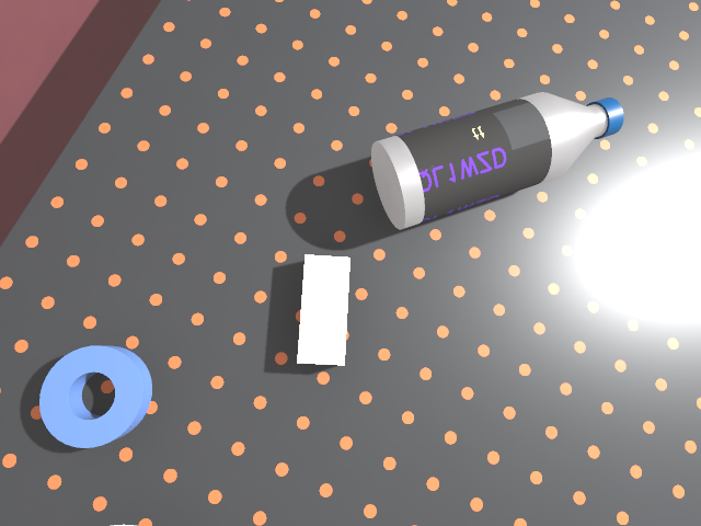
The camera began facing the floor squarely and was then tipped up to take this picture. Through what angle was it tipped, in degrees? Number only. 12
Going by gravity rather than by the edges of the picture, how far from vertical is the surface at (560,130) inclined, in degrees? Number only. 74
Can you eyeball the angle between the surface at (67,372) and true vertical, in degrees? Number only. 90
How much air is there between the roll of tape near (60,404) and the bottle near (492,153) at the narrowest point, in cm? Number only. 21.6
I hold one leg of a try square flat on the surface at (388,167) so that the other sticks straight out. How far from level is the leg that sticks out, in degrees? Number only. 1
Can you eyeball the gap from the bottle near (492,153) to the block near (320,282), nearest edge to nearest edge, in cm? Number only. 4.4
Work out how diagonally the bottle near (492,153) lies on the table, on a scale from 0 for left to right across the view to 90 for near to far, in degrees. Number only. 20
